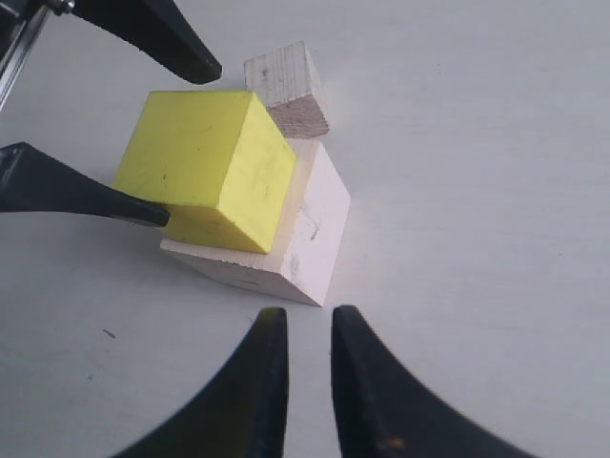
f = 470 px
[request] Relative to the bright yellow cube at (x=206, y=167), does the small tan wooden cube at (x=286, y=86) belong to the background or the foreground of the shot?
[reply] the background
[request] To shift the view from the large pale wooden cube at (x=309, y=229) toward the bright yellow cube at (x=206, y=167), should the camera pan left or right?
[reply] left
[request] If the arm is centered on the large pale wooden cube at (x=309, y=229) and needs to be centered on the bright yellow cube at (x=206, y=167), does it move left or right in the camera view?
[reply] left
[request] Would a camera move just long enough to touch the small tan wooden cube at (x=286, y=86) be too short to touch the bright yellow cube at (x=206, y=167)?
[reply] no
[request] If you scatter-plot the objects' pixel coordinates on matplotlib's default y-up axes without inverting them, which of the large pale wooden cube at (x=309, y=229) or the small tan wooden cube at (x=286, y=86) is plotted higher?
[reply] the large pale wooden cube
